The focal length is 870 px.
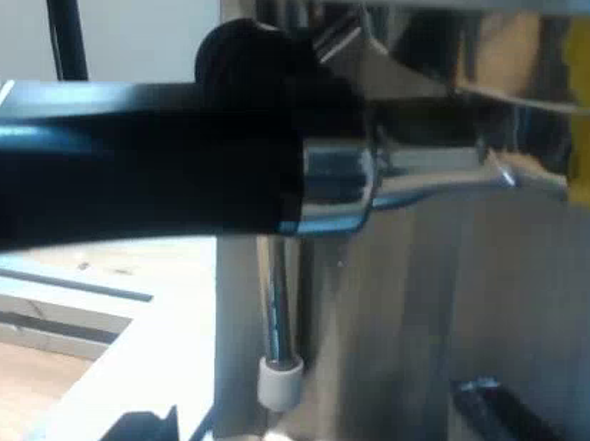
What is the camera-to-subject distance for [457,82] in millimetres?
125

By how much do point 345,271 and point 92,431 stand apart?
0.353ft

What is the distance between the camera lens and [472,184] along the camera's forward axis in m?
0.156

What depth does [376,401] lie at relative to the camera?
0.864 feet

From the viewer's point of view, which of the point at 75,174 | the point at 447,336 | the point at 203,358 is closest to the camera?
the point at 75,174

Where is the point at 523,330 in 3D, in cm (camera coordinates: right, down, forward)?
(6.2, 3.0, 23.5)

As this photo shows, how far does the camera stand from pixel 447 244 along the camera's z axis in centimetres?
23.1

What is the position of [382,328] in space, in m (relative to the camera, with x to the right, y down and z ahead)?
(0.025, 0.031, 0.251)

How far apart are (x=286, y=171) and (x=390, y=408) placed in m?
0.141

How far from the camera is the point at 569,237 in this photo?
219 millimetres

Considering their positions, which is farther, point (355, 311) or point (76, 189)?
point (355, 311)

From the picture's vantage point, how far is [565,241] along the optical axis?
220mm

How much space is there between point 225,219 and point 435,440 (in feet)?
0.485

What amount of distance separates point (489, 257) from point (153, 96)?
0.119m

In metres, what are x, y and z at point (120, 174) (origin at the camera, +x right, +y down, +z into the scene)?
(-0.026, -0.007, 0.132)

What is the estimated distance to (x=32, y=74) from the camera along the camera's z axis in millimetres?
1271

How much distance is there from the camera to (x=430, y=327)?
0.245m

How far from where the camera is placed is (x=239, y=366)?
10.86 inches

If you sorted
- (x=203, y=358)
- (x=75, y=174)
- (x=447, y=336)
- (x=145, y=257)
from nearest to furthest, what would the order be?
(x=75, y=174), (x=447, y=336), (x=203, y=358), (x=145, y=257)

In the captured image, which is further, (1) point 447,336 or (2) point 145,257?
(2) point 145,257

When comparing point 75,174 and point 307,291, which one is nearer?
point 75,174

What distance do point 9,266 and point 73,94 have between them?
31.4cm

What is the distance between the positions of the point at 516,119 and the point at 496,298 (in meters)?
0.101
